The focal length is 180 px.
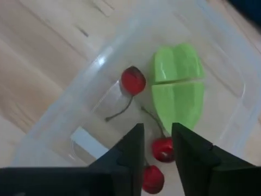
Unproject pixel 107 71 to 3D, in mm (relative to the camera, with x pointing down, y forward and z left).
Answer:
(-24, 163, 21)

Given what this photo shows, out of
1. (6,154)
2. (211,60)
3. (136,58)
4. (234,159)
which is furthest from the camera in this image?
(211,60)

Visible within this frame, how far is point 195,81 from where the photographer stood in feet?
0.471

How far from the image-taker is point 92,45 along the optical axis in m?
0.162

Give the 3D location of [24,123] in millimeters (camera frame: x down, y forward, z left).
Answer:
(20, 144, 84)

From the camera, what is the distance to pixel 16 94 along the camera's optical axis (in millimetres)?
145

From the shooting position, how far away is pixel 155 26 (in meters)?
0.178

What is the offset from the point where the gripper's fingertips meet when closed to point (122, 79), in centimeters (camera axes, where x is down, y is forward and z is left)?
(-3.4, 4.0, 2.4)

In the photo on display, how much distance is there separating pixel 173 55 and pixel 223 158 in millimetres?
96

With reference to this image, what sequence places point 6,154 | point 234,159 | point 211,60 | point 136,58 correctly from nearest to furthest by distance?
point 234,159, point 6,154, point 136,58, point 211,60

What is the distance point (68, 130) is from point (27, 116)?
0.108ft

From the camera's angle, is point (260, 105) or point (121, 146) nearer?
point (121, 146)

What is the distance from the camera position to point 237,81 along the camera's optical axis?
0.197m

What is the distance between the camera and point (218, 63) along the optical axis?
0.193 meters

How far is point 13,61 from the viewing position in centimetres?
14.6

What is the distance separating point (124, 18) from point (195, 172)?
0.151 m

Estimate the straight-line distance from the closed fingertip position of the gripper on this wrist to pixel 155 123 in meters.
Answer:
0.061

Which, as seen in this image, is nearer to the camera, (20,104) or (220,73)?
(20,104)

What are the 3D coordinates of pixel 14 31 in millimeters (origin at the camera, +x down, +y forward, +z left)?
(-54, 148, 95)

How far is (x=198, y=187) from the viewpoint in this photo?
6.6 cm

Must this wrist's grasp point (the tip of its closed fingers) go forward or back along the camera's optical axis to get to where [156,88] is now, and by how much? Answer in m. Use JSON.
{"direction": "forward", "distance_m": 0.030}

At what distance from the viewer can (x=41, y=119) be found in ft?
0.482

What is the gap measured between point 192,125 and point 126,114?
59 mm

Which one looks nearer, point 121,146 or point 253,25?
point 121,146

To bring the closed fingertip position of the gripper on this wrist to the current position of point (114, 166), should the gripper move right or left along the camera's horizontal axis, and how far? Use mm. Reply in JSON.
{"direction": "left", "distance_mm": 22}

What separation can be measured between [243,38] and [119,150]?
21.6 centimetres

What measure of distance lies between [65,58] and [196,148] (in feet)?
0.431
